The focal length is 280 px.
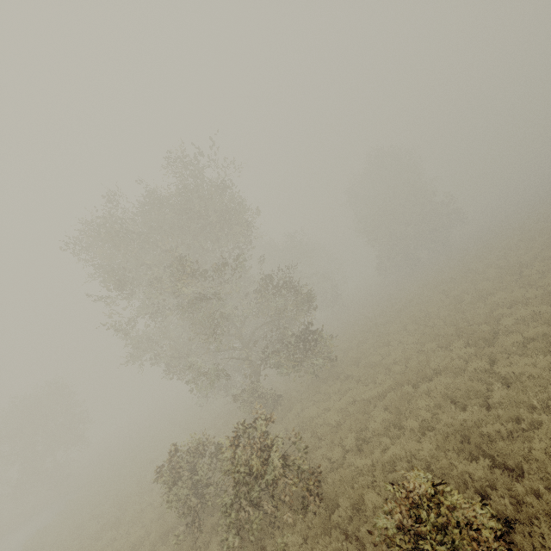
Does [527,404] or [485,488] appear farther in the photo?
[527,404]

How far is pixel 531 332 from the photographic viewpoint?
956 centimetres

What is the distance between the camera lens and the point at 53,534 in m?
17.2

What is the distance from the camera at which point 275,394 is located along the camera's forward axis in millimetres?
16906

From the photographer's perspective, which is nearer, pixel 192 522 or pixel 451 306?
pixel 192 522

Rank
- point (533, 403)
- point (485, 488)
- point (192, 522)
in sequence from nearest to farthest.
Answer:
point (485, 488)
point (533, 403)
point (192, 522)

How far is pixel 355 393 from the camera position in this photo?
13.1 meters

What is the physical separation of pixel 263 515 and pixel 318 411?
4.96 metres

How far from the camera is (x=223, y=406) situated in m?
24.4

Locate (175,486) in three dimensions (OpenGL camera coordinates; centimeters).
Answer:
(-348, -732, -955)

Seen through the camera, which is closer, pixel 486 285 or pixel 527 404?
pixel 527 404

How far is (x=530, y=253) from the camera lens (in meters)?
17.4

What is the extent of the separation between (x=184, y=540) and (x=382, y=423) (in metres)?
7.65

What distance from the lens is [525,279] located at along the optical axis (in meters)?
13.7

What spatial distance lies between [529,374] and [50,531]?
28582 mm

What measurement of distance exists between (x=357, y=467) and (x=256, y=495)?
3392 millimetres

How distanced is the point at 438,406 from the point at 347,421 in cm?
322

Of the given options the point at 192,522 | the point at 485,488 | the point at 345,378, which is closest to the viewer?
the point at 485,488

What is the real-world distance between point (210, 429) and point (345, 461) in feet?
45.4
